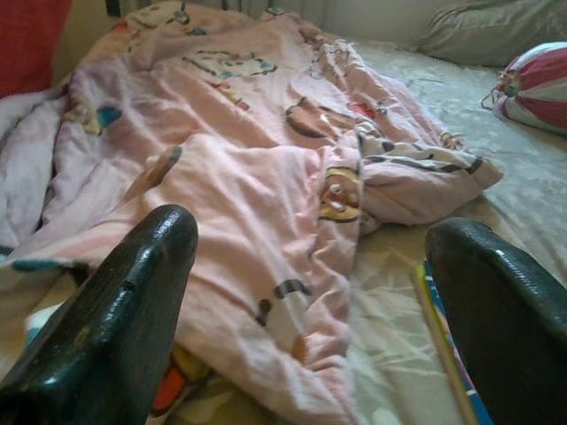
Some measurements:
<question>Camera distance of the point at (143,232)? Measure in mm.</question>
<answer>roughly 83mm</answer>
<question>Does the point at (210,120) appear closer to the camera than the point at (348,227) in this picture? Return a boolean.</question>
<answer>false</answer>
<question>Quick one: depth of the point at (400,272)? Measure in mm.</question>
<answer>roughly 402mm</answer>
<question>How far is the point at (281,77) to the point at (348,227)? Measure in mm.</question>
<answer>roughly 558mm</answer>
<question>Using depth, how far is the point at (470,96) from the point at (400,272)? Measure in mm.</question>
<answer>roughly 859mm</answer>
